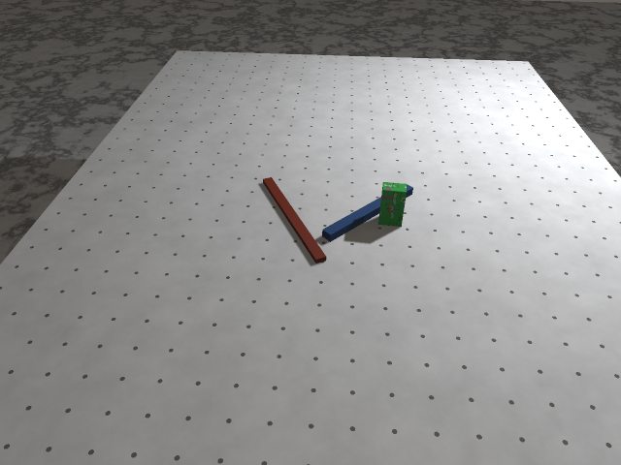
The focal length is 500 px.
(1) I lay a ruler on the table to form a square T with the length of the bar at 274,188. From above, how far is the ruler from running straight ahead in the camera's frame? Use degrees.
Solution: 67
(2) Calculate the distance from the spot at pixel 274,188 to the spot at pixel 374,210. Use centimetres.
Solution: 20
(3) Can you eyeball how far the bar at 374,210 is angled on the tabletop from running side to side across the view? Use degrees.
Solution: 42
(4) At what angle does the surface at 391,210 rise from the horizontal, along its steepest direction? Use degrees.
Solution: 90
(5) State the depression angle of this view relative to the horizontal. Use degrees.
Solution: 38
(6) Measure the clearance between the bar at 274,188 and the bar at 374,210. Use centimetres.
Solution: 2
